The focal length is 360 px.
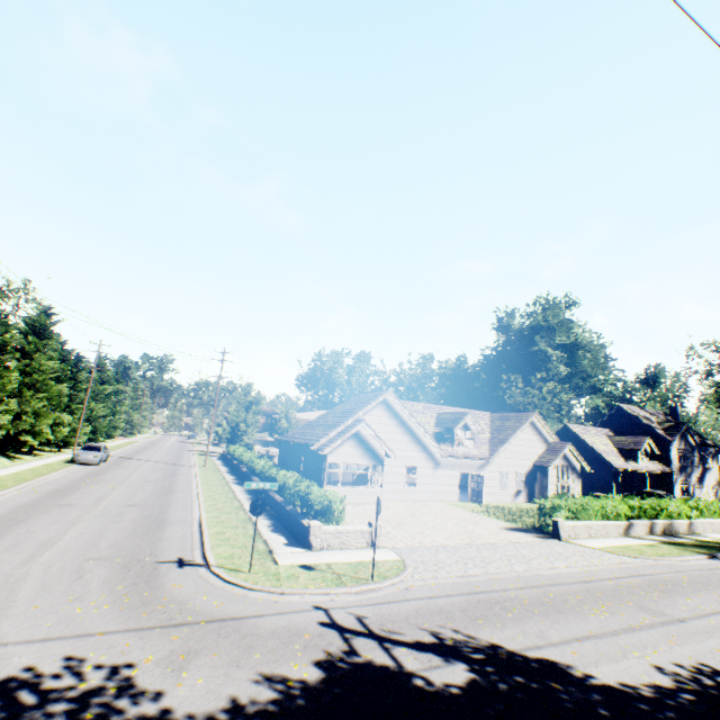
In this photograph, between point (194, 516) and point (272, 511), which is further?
point (272, 511)

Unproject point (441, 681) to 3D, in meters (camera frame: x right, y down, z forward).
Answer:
(1.46, 5.77, 6.46)

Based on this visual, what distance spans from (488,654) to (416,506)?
17.1 meters

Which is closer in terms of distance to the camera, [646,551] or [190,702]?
[190,702]

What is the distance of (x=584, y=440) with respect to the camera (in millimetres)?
39344

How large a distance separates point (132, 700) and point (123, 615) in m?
2.81

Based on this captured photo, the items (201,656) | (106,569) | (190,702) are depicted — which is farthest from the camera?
(106,569)

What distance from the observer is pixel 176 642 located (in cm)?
687

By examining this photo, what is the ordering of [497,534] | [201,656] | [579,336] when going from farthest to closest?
[579,336] > [497,534] > [201,656]

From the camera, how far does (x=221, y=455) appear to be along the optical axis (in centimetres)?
5288

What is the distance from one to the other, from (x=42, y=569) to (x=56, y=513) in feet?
22.6

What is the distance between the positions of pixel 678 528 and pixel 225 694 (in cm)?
2811

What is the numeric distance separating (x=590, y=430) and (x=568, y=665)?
138 feet

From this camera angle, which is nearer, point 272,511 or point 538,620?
point 538,620

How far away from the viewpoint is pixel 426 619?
870cm

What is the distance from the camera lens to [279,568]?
1082 centimetres

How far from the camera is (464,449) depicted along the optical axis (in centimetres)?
2909

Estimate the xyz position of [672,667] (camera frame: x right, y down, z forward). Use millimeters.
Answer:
(6538, 6444, 7539)

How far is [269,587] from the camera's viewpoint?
9.45 meters

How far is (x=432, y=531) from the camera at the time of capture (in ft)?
57.7

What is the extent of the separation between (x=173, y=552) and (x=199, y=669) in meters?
6.48

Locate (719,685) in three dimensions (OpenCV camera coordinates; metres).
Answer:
(7.05, 6.39, 7.06)

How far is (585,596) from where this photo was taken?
1095 centimetres
